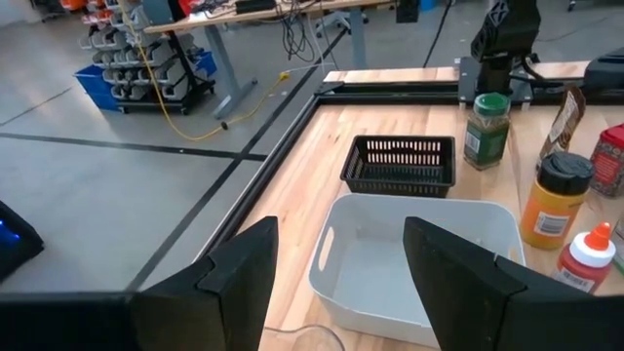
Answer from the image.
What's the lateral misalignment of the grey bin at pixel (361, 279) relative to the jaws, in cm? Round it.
right by 5 centimeters

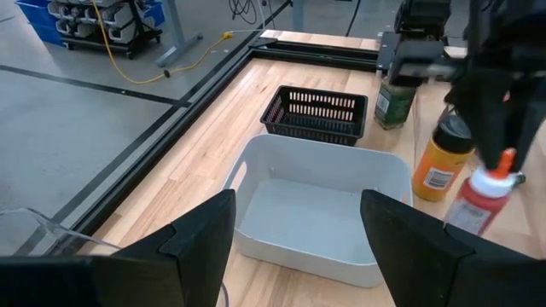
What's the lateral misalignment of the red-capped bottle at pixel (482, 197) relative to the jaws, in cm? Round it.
right by 17 centimeters

